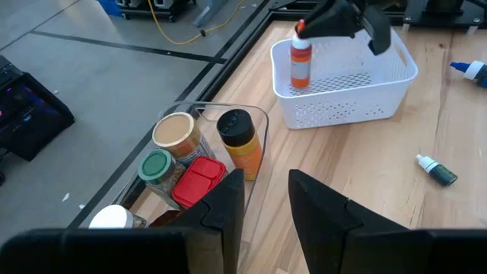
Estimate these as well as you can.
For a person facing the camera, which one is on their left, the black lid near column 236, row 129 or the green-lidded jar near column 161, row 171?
The black lid
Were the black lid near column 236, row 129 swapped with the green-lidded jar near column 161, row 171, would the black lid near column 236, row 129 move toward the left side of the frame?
Yes
